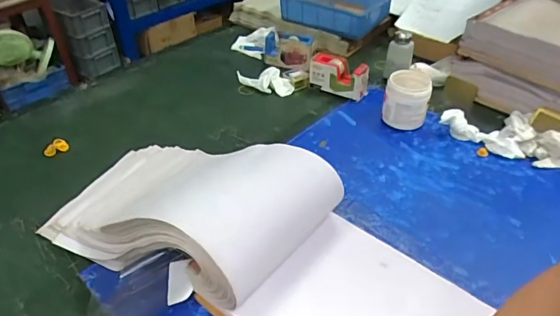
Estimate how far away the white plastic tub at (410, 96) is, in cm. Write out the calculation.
Edges: (407, 69), (407, 130)
True span ≈ 13.6 cm
Apparent span = 130 − 69 = 61 px
Focal length ≈ 430 px
Distance from the camera = focal length × true span / apparent span = 430 × 13.6 / 61 = 95.9 cm
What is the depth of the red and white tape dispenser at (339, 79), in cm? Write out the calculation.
Edges: (309, 66), (368, 83)
True span ≈ 15.1 cm
Apparent span = √((368 − 309)² + (83 − 66)²) = 61 px
Distance from the camera = focal length × true span / apparent span = 430 × 15.1 / 61 = 106.4 cm
